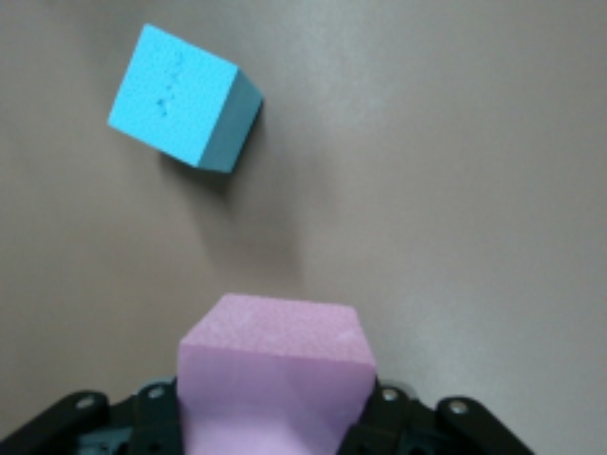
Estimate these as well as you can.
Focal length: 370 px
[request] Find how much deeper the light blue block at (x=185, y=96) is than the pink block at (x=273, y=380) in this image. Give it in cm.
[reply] Something like 9.4 cm.
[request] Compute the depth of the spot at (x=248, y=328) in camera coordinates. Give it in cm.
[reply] It's 12.3 cm away.
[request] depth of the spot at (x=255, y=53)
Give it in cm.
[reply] Roughly 25.4 cm.
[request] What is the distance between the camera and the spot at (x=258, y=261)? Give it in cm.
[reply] 27.1 cm or so.
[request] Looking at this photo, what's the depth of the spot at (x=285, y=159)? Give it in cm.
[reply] Close to 26.1 cm.
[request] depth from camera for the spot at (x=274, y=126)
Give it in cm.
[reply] Looks like 25.9 cm.
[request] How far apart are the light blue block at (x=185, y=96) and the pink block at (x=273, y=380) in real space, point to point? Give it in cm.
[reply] Approximately 16.1 cm.
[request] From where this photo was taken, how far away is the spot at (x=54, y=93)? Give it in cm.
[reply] About 26.9 cm.
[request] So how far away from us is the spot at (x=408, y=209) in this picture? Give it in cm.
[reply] 25.8 cm or so.
